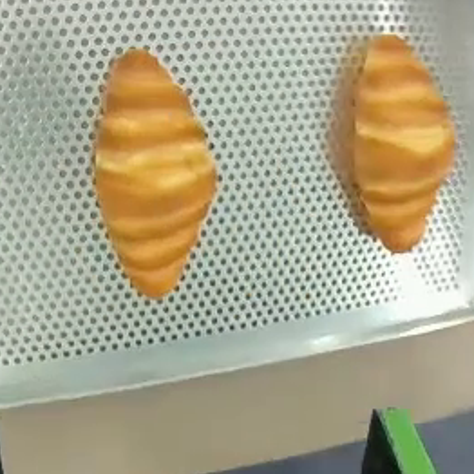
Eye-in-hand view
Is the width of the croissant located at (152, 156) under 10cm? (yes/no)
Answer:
Yes
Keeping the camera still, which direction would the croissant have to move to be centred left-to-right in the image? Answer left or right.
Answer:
right
